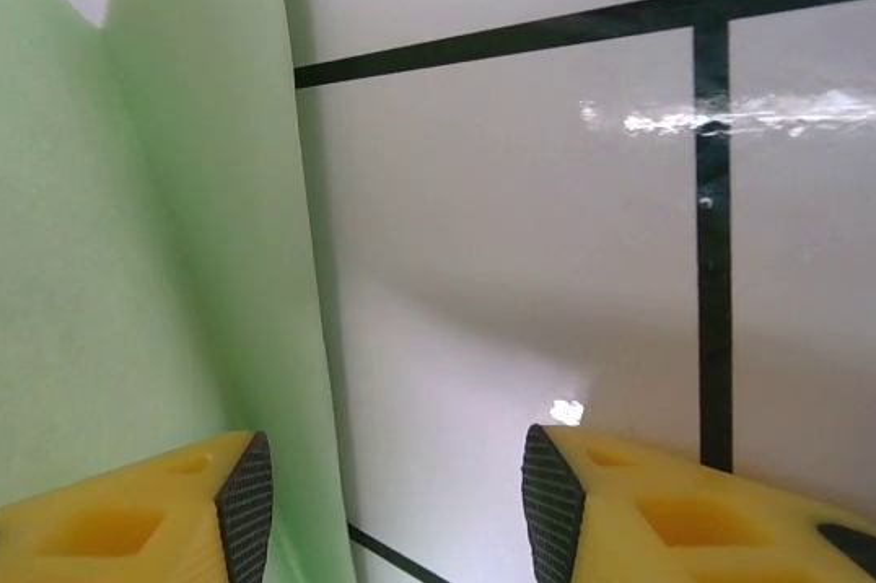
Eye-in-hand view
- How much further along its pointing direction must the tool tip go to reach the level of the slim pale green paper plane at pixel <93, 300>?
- 2.2 in
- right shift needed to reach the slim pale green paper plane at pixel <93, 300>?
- No
